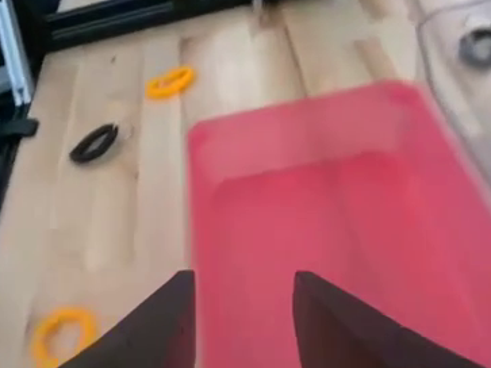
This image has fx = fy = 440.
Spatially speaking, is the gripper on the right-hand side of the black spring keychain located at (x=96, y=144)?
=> yep
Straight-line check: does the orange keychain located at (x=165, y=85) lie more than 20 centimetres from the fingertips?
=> yep
